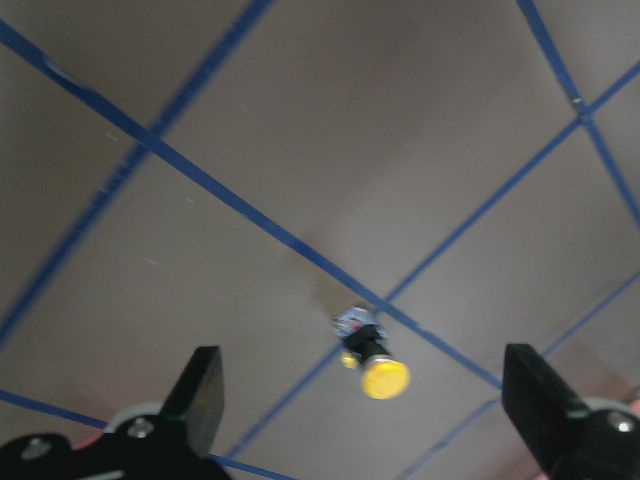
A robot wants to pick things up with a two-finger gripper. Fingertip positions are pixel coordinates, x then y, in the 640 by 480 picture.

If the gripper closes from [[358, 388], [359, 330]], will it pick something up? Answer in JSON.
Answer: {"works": true}

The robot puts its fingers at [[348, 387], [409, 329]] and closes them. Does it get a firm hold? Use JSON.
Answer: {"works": true}

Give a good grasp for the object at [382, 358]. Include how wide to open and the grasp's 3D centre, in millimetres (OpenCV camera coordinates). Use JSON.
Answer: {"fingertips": [[343, 383], [410, 335]], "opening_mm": 69, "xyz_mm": [40, 101, 390]}

